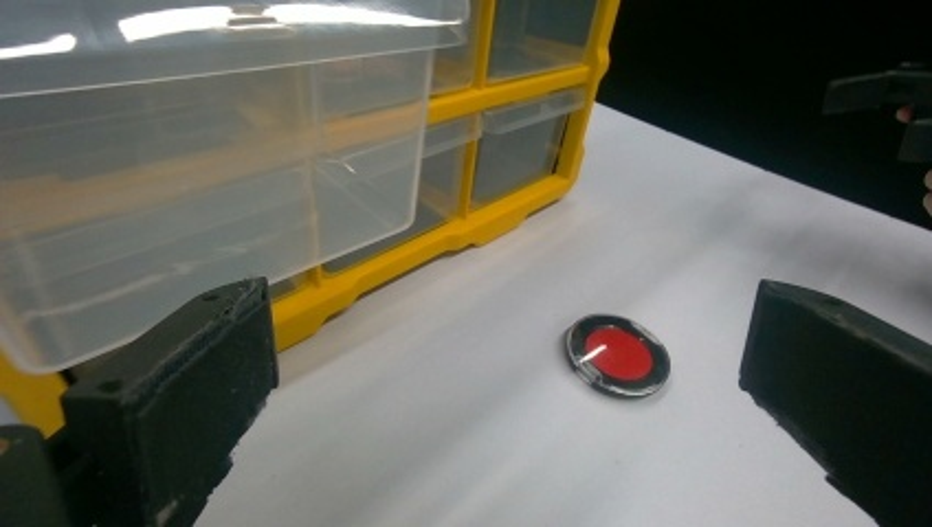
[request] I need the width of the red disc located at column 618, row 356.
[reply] 3.9 centimetres
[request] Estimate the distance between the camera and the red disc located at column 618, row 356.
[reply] 28.7 centimetres
